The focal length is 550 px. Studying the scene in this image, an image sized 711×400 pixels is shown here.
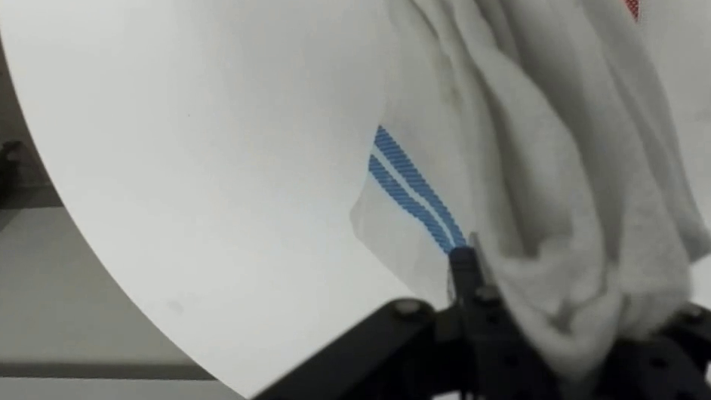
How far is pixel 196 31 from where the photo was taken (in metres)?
0.331

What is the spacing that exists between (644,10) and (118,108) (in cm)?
31.8

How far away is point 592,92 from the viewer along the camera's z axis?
4.96 inches

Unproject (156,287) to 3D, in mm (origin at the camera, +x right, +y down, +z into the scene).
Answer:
(-174, 77, 505)

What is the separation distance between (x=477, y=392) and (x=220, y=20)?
28.5cm

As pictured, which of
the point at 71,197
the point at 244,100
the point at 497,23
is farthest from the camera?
the point at 71,197

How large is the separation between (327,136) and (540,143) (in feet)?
0.817

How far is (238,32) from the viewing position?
32.6cm

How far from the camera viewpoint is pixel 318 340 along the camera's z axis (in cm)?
52.3

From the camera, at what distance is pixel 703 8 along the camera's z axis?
0.798ft

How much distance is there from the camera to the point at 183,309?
1.714 ft

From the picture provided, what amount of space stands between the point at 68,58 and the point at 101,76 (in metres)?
0.021

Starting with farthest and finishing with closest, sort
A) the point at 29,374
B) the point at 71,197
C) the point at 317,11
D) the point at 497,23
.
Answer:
the point at 29,374 > the point at 71,197 > the point at 317,11 > the point at 497,23

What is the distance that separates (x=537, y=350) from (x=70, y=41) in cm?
34.8

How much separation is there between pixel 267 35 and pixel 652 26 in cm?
20.3

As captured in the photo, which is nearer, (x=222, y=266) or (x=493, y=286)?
(x=493, y=286)

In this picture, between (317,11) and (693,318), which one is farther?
(317,11)

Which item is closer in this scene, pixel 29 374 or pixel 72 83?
pixel 72 83

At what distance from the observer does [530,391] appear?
0.088 meters

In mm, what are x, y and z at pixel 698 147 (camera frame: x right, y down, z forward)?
(203, -31, 313)

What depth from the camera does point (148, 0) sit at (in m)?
0.324

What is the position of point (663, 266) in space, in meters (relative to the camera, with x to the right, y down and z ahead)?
(0.064, 0.014, 0.110)

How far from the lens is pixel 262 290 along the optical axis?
1.591ft
